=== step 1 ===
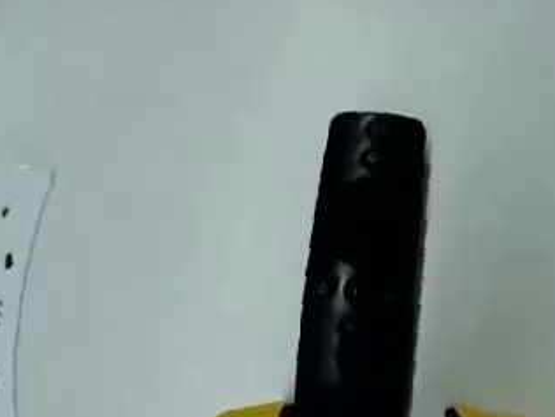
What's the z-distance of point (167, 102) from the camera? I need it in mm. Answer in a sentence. It's 189 mm away.
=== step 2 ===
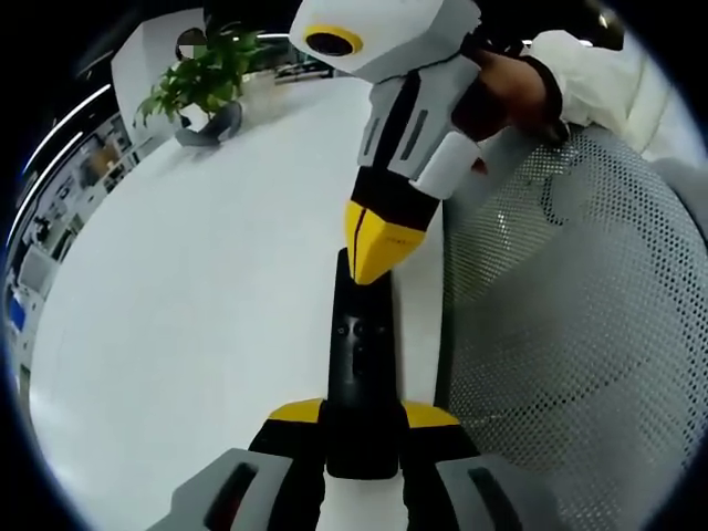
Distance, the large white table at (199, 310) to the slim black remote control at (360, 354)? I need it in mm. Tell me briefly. About 143 mm, straight-line.
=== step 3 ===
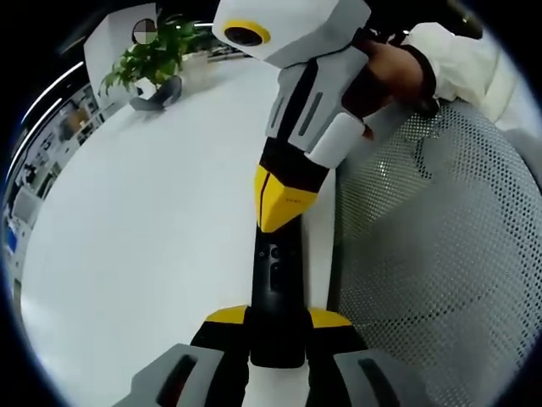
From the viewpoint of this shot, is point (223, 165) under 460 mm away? Yes.
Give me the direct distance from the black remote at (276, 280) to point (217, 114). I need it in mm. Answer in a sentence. It's about 329 mm.
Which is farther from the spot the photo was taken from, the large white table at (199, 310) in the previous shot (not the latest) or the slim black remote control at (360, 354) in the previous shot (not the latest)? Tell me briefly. The large white table, I'd say.
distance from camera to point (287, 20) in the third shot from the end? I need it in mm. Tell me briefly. Roughly 186 mm from the viewpoint.
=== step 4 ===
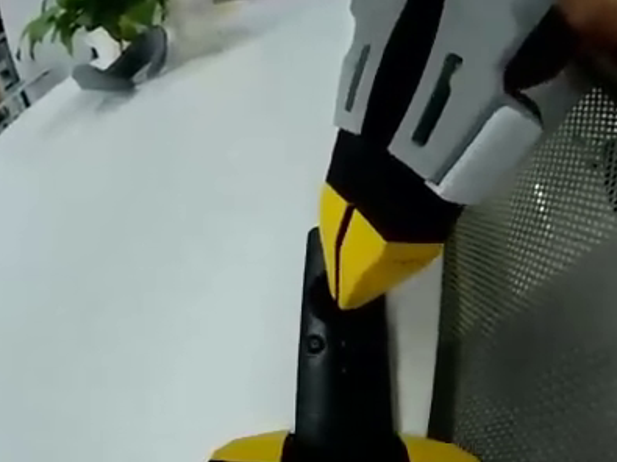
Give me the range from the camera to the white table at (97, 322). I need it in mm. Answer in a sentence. The depth is 168 mm.
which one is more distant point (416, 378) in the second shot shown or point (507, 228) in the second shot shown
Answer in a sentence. Point (507, 228) in the second shot shown is further.
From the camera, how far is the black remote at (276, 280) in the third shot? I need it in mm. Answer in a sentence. It's 117 mm away.
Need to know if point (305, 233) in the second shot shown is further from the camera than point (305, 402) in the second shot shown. Yes.
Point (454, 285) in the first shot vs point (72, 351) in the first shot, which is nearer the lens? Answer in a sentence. Pretty sure it's point (454, 285) in the first shot.
